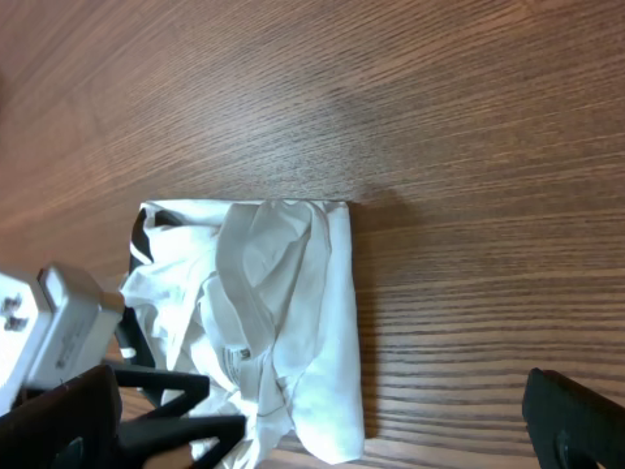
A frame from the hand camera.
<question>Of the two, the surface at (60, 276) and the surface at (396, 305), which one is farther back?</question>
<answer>Of the surface at (60, 276) and the surface at (396, 305), the one sitting further away is the surface at (396, 305).</answer>
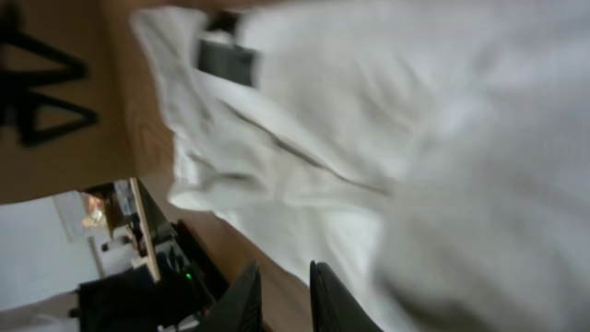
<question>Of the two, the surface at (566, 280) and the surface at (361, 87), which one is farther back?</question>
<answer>Of the surface at (566, 280) and the surface at (361, 87), the one sitting further away is the surface at (361, 87).</answer>
